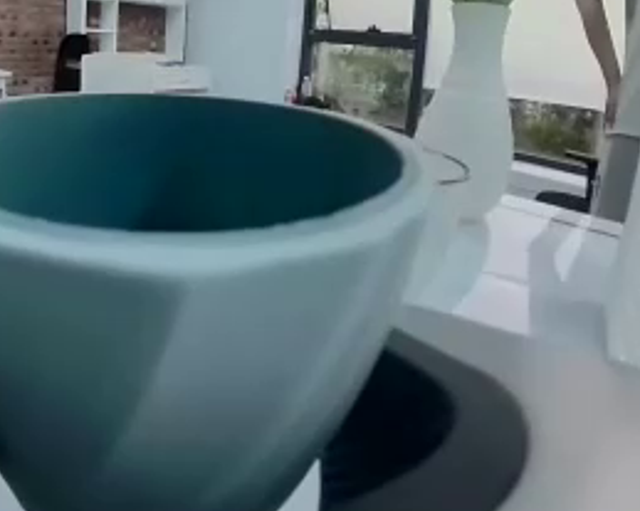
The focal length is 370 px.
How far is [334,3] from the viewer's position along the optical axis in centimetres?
259.7

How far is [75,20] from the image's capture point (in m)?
1.789

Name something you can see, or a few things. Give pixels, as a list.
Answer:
- teal cup (147, 297)

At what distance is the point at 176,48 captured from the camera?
265.7 centimetres

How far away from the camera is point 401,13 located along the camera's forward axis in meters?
2.431

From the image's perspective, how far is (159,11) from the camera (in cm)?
246.9

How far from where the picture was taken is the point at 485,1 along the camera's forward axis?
30.9cm

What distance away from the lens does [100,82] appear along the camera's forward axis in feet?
5.642

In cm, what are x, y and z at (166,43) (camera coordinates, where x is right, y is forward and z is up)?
(-124.0, 267.1, 179.5)

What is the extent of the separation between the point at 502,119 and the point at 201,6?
323.8 centimetres

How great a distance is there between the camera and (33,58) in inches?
70.19

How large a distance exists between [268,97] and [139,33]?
122.8 centimetres

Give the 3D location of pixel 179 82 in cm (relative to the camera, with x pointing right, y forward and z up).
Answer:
(-96.7, 236.7, 121.7)
